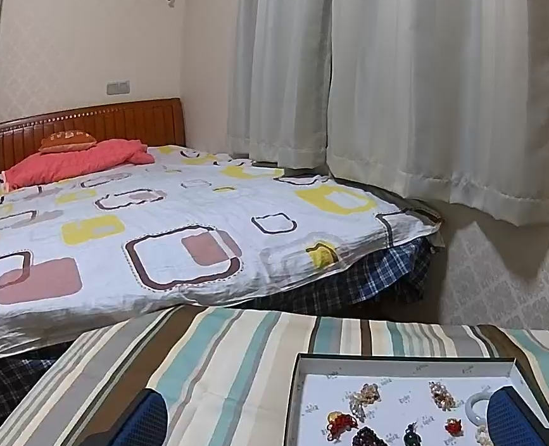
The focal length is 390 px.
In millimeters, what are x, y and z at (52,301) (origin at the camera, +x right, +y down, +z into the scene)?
(-425, 130, 644)

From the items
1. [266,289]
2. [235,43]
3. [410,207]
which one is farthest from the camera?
[235,43]

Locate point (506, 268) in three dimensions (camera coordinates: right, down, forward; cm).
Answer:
(69.1, 12.0, 101.4)

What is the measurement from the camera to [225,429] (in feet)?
1.380

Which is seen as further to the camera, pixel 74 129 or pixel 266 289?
pixel 74 129

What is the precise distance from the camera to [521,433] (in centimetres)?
7.5

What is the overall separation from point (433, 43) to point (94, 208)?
3.863 ft

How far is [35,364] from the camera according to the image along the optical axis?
595 mm

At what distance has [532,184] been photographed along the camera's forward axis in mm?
844

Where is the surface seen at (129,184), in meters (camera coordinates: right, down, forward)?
(-0.621, -0.177, 1.592)

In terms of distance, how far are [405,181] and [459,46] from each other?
17.99 inches

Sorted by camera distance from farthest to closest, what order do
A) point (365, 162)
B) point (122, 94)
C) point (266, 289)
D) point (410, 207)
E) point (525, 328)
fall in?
1. point (122, 94)
2. point (365, 162)
3. point (410, 207)
4. point (525, 328)
5. point (266, 289)

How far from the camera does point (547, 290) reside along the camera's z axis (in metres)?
0.903

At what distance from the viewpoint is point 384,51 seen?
3.754ft

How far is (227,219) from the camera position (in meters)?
1.056

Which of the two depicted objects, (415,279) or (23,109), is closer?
(415,279)

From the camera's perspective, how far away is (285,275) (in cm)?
91.6

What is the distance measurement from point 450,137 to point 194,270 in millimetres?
808

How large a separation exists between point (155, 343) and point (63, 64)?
248.5 centimetres

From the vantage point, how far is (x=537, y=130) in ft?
2.642

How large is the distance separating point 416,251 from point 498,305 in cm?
31.5

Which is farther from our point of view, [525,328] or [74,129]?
[74,129]

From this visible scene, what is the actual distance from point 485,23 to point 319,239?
77.5cm
